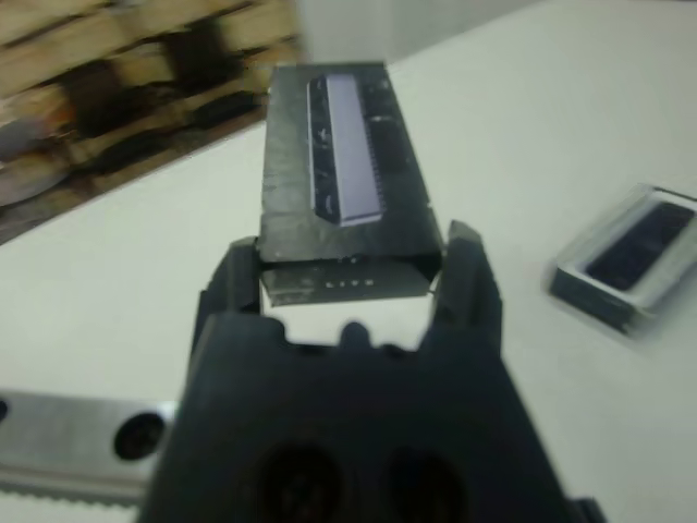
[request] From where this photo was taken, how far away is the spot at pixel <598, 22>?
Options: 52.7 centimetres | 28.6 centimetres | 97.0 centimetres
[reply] 52.7 centimetres
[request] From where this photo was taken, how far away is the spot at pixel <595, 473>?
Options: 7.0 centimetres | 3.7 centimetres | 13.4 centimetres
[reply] 13.4 centimetres
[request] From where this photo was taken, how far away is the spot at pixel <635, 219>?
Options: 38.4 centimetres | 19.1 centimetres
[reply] 19.1 centimetres
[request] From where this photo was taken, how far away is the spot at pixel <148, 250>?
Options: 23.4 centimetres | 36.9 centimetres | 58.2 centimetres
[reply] 36.9 centimetres
